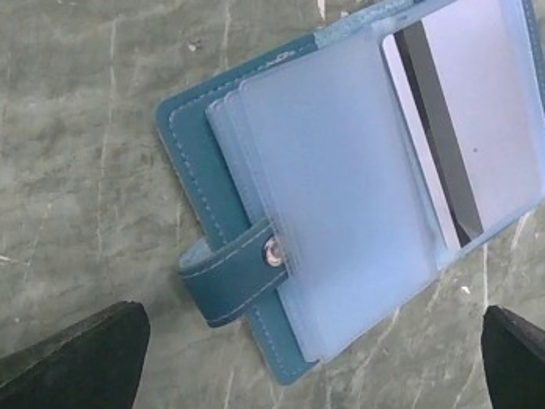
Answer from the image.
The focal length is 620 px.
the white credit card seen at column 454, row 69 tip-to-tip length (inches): 3
